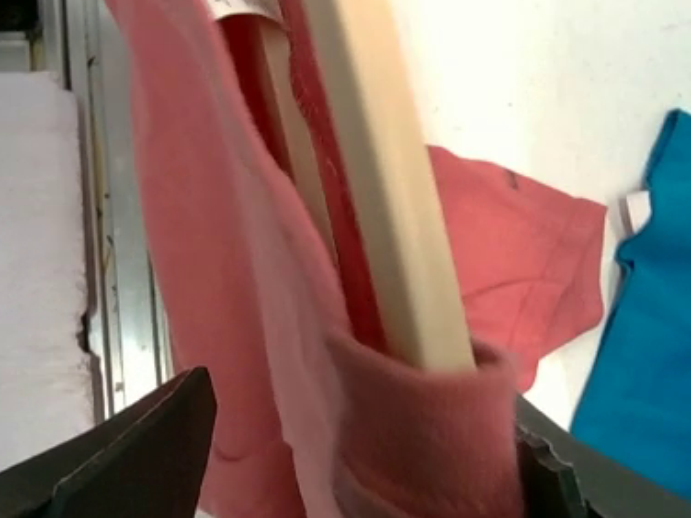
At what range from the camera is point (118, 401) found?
1.419 ft

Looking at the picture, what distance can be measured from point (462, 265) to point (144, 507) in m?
0.395

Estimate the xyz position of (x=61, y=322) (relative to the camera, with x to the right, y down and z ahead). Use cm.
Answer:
(-16.9, 3.8, 43.1)

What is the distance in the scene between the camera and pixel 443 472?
0.090 m

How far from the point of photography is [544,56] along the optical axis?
52.7 cm

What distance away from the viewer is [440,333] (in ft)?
0.290

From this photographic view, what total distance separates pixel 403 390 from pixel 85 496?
40 millimetres

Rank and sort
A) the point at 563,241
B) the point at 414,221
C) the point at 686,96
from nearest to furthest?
the point at 414,221 → the point at 563,241 → the point at 686,96

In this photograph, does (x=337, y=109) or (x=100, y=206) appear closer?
(x=337, y=109)

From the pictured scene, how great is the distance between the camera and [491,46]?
521 millimetres

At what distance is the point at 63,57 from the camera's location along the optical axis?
1.545 ft

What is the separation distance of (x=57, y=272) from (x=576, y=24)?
1.317 feet

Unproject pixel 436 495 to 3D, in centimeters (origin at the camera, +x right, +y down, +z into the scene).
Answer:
(1.2, 3.1, 9.1)

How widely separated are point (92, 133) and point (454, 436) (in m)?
0.425

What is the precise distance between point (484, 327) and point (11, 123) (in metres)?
0.322

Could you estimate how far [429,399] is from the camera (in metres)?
0.087

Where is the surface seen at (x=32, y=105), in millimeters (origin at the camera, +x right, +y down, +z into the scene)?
(-193, -94, 455)

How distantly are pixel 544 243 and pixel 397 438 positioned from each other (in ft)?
1.396

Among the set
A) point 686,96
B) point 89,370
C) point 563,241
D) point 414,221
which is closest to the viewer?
point 414,221

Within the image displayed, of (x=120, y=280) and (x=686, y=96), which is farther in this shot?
(x=686, y=96)

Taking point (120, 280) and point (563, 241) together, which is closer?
point (120, 280)

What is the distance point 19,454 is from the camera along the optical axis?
41.2cm

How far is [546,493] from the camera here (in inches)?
3.32
